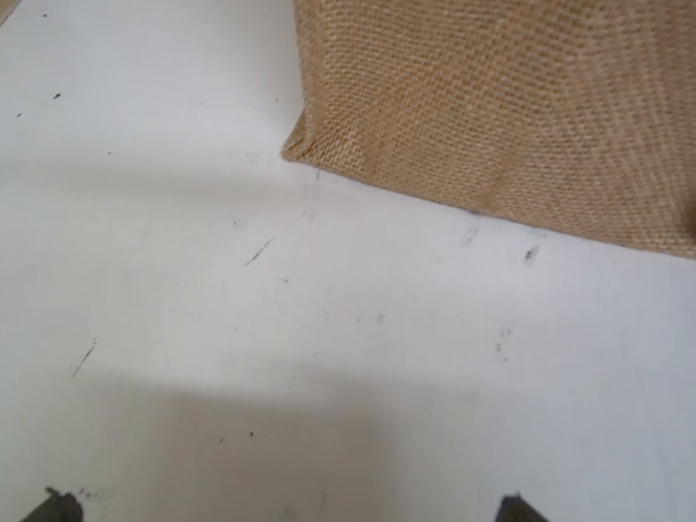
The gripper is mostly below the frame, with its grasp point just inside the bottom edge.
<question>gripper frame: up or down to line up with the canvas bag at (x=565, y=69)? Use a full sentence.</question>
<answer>To aim directly at the canvas bag at (x=565, y=69), the end effector must shift, in its own frame, up.</answer>
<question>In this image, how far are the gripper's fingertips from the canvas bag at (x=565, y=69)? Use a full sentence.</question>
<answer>The gap between the jaw tips and the canvas bag is about 13.3 cm.</answer>
